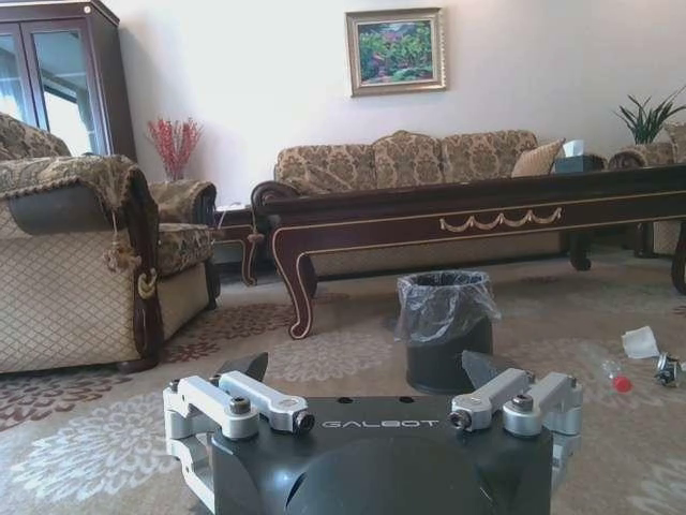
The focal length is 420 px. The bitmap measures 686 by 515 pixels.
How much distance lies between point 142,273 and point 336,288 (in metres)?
1.301

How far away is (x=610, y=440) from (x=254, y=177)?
10.348 ft

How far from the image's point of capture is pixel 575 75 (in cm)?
352.9

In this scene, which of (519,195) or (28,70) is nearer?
(519,195)

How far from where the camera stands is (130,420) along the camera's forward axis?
1.011m

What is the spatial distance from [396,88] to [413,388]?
299.9 cm

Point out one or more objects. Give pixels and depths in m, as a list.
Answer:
- trash bin (446,330): 0.961 m

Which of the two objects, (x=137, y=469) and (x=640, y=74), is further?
(x=640, y=74)

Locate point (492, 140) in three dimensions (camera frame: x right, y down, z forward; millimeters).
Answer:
(1143, -956, 3257)

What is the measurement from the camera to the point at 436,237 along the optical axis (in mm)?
1470

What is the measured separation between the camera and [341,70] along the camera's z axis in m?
3.421

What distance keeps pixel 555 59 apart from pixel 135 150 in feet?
11.635

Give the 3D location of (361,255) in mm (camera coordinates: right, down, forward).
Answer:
(105, -48, 2631)

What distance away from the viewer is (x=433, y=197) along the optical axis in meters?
1.498

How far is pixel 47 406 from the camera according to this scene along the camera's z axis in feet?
3.710

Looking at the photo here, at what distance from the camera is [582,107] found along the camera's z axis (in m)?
3.560

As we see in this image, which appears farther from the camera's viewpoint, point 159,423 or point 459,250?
point 459,250

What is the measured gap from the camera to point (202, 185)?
2.053 metres
